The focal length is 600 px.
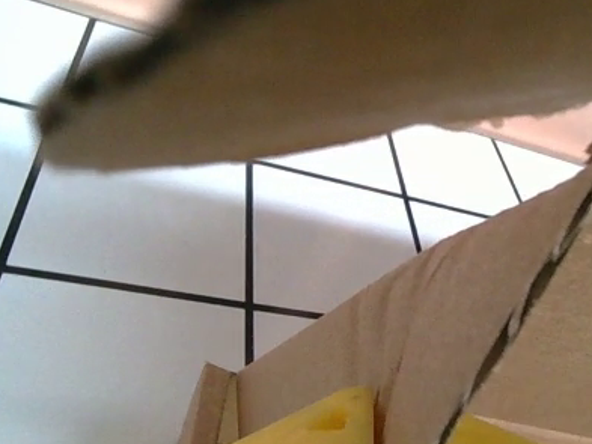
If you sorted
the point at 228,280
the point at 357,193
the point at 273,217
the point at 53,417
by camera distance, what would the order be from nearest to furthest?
1. the point at 53,417
2. the point at 228,280
3. the point at 273,217
4. the point at 357,193

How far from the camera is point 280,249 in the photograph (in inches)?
11.88

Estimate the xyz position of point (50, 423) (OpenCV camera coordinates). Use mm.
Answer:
(-82, 68, 210)

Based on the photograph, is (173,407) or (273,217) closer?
(173,407)

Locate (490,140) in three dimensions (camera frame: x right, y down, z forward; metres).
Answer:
(0.155, -0.065, 0.459)

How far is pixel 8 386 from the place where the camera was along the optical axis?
0.21 meters

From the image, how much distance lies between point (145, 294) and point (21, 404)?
0.205 feet

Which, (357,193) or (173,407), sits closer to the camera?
(173,407)

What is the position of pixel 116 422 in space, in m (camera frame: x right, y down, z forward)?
(-0.062, 0.070, 0.218)

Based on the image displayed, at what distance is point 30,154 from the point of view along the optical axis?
11.35 inches

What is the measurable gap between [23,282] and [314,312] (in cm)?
12.1

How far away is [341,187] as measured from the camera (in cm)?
35.2

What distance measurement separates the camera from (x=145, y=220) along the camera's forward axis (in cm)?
28.5

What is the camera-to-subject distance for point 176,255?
10.90 inches

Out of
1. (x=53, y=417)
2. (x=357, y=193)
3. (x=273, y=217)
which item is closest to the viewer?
(x=53, y=417)

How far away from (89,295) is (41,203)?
0.05 m

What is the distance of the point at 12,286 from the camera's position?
0.24 metres

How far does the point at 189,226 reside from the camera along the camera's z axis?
291 mm

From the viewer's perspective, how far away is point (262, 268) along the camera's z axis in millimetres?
289

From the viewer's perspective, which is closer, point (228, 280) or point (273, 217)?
point (228, 280)

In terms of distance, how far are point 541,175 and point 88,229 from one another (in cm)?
33.8

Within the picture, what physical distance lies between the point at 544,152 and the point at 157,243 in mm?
347

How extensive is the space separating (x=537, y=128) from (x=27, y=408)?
43.6cm
